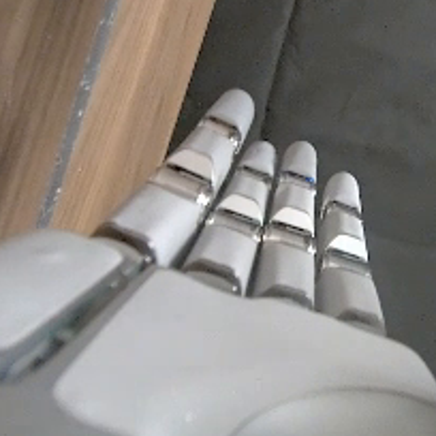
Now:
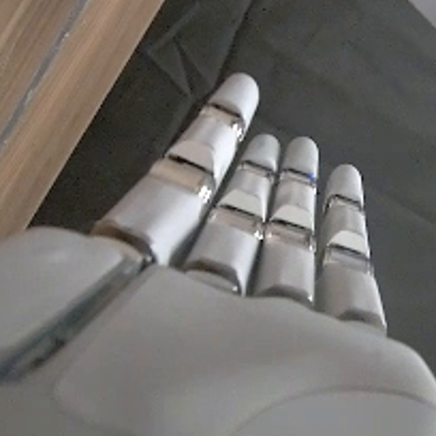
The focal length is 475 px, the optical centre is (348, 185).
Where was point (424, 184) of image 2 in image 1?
out of view
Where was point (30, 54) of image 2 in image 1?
[10, 230]
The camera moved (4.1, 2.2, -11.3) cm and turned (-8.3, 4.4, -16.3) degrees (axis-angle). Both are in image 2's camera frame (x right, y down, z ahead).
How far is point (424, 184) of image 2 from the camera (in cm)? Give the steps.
Same point in image 1: out of view, so can't triangulate
Estimated depth ≈ 76.5 cm
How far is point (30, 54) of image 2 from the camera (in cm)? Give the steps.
Same point in image 1: (10, 230)
Lens distortion: small, but non-square pixels can throw off triangulation
Estimated depth ≈ 34.0 cm
